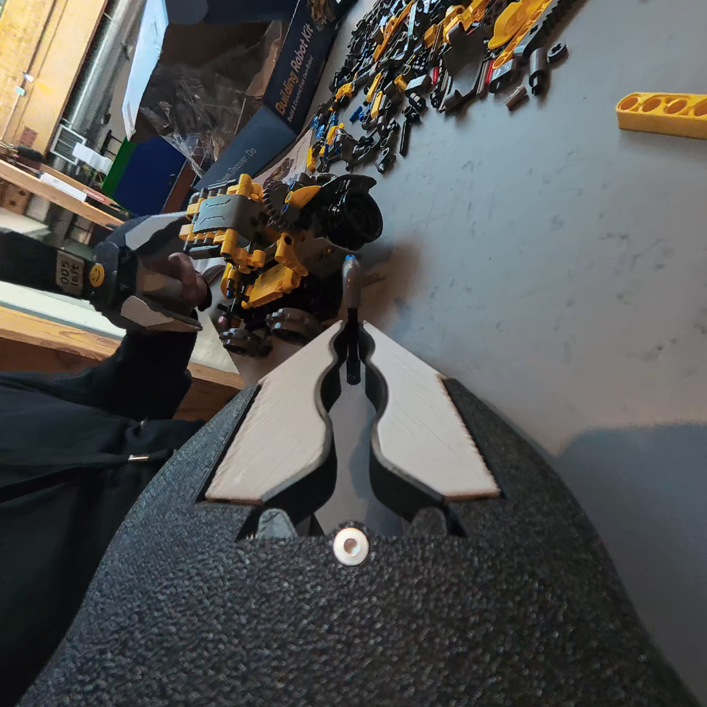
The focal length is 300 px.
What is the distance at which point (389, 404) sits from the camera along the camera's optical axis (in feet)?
0.285

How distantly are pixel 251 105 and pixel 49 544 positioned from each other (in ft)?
1.688

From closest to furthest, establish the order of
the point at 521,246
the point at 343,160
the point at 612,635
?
the point at 612,635 → the point at 521,246 → the point at 343,160

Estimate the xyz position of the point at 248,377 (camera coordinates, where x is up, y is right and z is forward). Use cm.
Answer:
(-2.2, -9.8, 27.8)

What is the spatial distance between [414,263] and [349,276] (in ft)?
0.206

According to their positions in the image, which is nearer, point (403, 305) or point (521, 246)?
point (521, 246)

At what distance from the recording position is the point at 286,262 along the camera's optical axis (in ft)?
0.591

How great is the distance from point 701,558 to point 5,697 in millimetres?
328

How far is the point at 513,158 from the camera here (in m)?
0.148

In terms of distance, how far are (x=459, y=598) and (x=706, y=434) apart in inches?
3.23

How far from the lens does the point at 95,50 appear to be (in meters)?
4.659

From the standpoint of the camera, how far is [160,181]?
0.816 m

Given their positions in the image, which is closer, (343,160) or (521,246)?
(521,246)

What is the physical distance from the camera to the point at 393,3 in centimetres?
31.0

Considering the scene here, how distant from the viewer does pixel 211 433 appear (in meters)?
0.078

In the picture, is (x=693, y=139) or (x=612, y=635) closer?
(x=612, y=635)

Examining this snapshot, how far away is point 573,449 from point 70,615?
31.2 centimetres

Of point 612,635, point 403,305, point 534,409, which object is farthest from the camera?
point 403,305

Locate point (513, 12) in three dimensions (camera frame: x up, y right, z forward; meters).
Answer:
(0.182, 0.085, 0.161)

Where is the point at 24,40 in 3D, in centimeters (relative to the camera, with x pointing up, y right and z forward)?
(441.9, -466.1, 423.9)

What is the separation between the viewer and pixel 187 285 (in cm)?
36.5

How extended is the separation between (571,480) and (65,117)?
7.569 m

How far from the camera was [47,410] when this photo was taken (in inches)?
12.06
